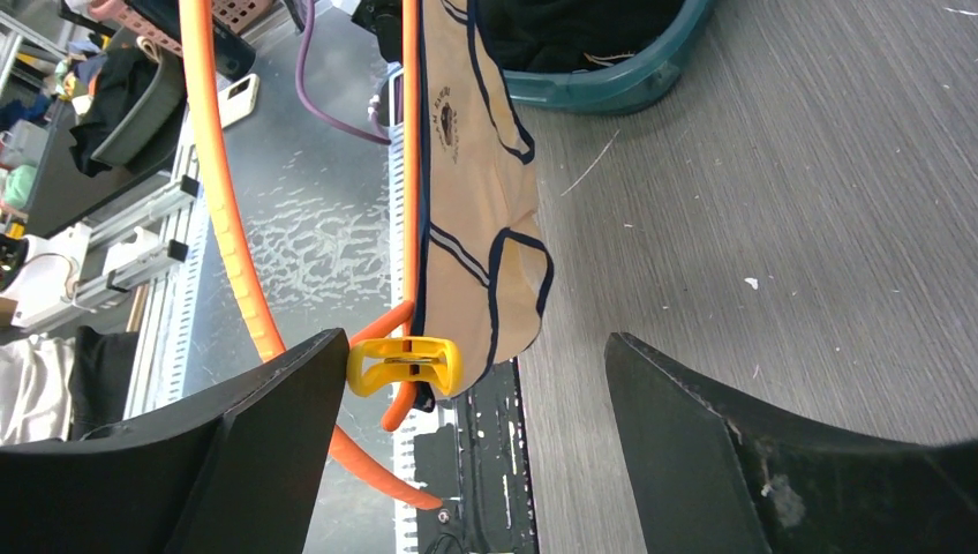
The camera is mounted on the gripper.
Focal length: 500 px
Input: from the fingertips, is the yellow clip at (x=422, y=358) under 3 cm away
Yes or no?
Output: yes
